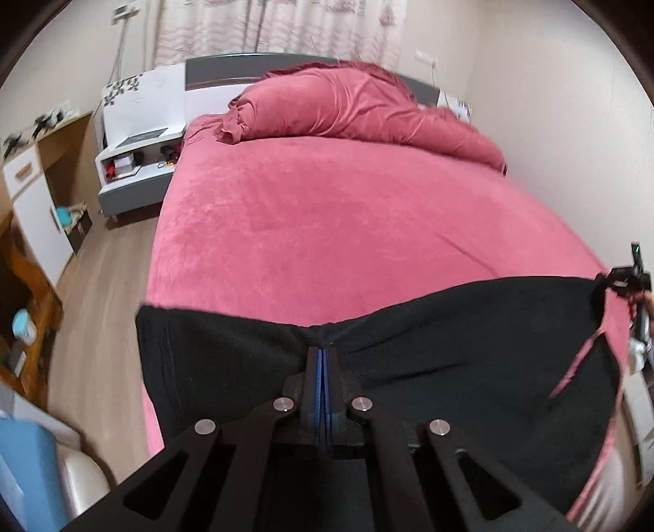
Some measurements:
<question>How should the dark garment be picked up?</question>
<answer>Pinch a fold and lift gently.</answer>
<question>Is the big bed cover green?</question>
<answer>No, it's pink.</answer>
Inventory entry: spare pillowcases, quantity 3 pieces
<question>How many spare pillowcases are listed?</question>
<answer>3 pieces</answer>
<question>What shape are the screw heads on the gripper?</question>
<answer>The screw heads are round.</answer>
<question>between the black pants at pixel [450, 352] and the pink bed at pixel [327, 212] which is further from camera</question>
<answer>pink bed</answer>
<question>How far away from the viewer does the white nightstand at pixel [135, 134] sit? Answer in centimeters. Digits only.</question>
<answer>103.0</answer>
<question>Estimate the distance between the camera and the spot at [355, 346]. Answer in centimeters. Digits only.</question>
<answer>22.6</answer>
